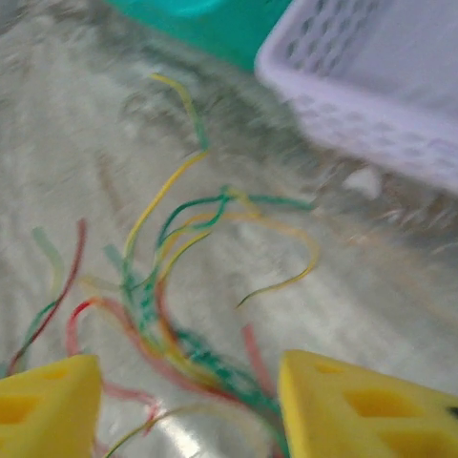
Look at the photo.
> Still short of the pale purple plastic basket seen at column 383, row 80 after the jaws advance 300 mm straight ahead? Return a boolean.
false
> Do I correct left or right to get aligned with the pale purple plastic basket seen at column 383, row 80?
Going by the photo, right.
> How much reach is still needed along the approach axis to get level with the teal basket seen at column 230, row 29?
18.3 cm or so.
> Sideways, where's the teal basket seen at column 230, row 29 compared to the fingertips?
Best guess: 2.6 cm right.
